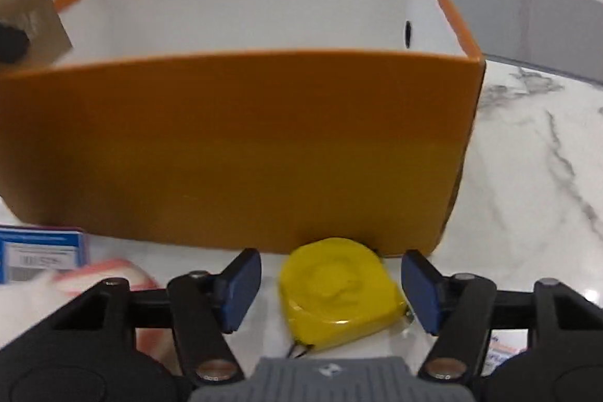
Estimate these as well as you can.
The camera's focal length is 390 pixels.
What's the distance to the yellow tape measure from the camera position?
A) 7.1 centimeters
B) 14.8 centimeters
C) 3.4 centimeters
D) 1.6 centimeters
B

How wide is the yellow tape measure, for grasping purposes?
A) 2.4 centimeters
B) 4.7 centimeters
B

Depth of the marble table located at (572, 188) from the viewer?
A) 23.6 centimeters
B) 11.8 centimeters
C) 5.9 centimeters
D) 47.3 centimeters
A

